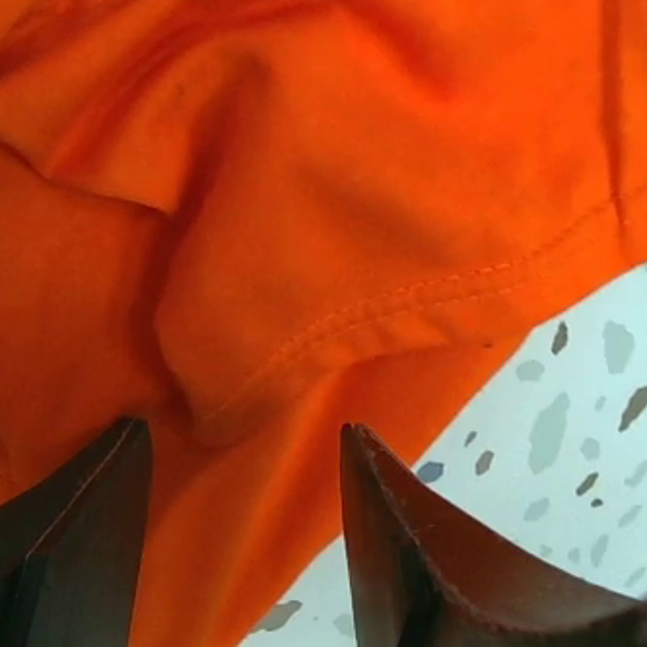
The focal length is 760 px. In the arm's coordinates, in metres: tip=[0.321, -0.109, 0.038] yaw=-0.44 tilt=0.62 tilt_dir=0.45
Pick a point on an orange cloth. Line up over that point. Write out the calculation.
Orange cloth: at (226, 140)
Going straight down, the gripper lands at: (227, 417)
Error right in the picture ≈ 0.000 m
Error up in the picture ≈ 0.056 m
Picture right, in the arm's axes = (cos(yaw), sin(yaw)) = (cos(-0.44), sin(-0.44)) = (0.905, -0.426)
Picture up, in the arm's axes = (-sin(yaw), cos(yaw)) = (0.426, 0.905)
Move = error right × picture right + error up × picture up = 0.000 × (0.905, -0.426) + 0.056 × (0.426, 0.905) = (0.024, 0.051) m
Target = tip + move = (0.321, -0.109) + (0.024, 0.051) = (0.345, -0.058) m
Length of the move = √(0.024² + 0.051²) = 0.056 m
Lined up before the move (within 0.02 m)? 0.056 ≥ 0.02, so no
